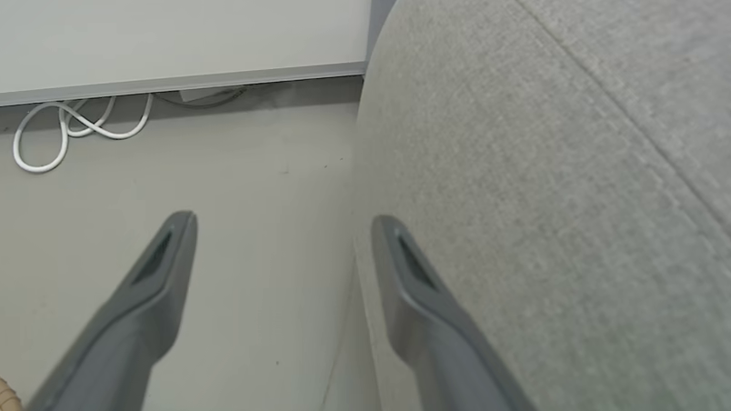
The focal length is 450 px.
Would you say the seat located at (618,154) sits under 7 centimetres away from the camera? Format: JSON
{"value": false}
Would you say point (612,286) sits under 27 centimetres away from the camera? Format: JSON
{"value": true}
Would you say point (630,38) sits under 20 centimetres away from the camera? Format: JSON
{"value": true}
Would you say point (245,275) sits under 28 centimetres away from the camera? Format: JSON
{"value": false}
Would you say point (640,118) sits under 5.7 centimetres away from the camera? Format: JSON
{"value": false}
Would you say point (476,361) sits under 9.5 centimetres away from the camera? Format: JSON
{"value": true}
